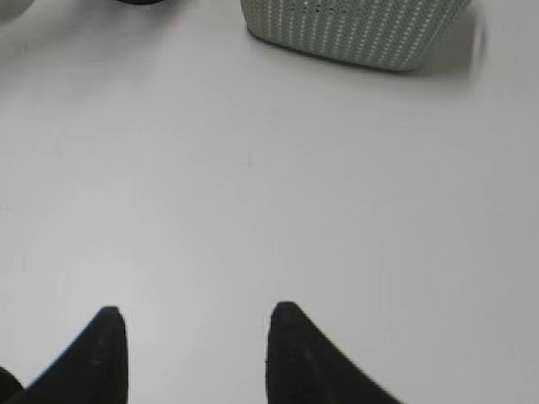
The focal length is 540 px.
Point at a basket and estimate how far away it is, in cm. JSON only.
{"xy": [357, 19], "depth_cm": 42.3}
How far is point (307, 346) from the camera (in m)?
0.097
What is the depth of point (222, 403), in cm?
31.1
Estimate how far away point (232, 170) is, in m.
0.404
